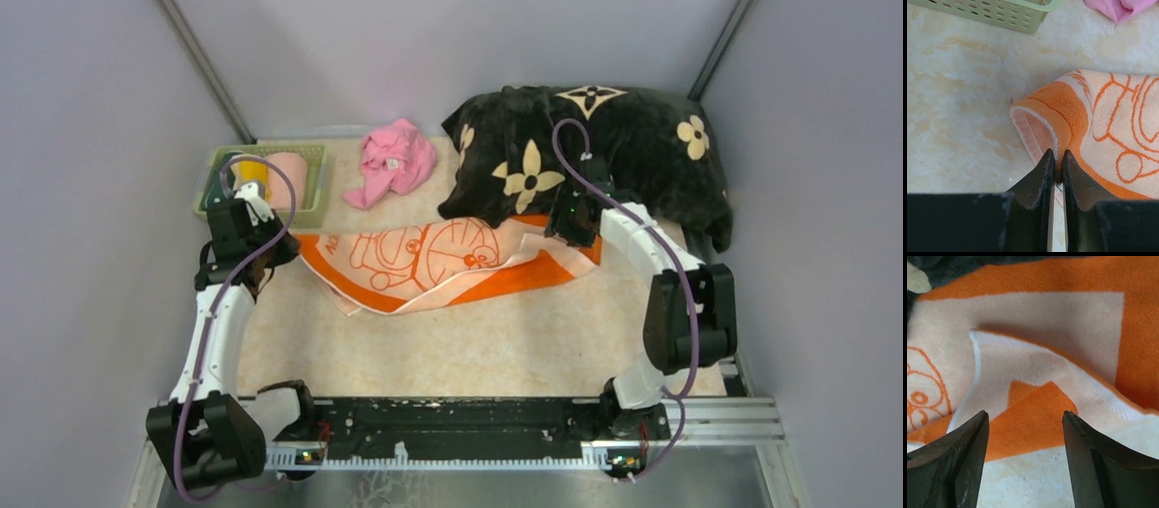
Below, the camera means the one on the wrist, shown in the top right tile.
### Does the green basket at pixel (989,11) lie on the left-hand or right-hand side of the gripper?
Going by the photo, left.

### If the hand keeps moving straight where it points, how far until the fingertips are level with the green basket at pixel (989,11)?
About 17.6 cm along the axis.

